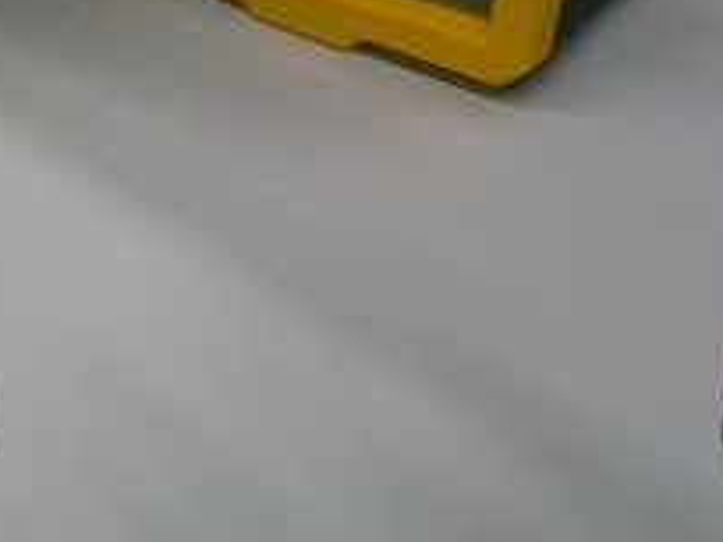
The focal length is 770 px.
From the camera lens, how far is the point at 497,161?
266 mm

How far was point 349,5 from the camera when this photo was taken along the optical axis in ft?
0.975

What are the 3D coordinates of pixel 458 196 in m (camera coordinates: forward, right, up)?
(0.254, 0.031, 0.024)

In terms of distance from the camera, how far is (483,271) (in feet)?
0.758

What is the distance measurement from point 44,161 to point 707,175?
0.225 m

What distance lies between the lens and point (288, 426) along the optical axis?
0.194 meters

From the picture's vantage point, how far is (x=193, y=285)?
225 mm

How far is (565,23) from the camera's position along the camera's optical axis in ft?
0.955

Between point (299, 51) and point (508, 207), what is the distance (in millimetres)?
119

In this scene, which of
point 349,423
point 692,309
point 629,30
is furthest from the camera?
point 629,30

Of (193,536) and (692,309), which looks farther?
(692,309)

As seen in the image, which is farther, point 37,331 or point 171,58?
point 171,58

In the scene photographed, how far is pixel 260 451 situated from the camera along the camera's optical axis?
18.9 cm

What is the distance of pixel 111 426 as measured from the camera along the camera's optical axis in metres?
0.192

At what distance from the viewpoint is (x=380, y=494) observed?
0.598ft

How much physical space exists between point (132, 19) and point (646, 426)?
10.49 inches

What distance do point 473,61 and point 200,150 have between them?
10.3 cm

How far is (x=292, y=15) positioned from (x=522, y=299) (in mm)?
165

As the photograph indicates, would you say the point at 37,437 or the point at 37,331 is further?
the point at 37,331

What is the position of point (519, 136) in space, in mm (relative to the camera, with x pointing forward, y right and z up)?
(275, 54, 47)

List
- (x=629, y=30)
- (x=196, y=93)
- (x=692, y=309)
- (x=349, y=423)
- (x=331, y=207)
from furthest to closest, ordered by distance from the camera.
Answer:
(x=629, y=30)
(x=196, y=93)
(x=331, y=207)
(x=692, y=309)
(x=349, y=423)

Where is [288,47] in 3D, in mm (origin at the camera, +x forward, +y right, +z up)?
(316, -30, 93)

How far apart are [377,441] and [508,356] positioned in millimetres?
44
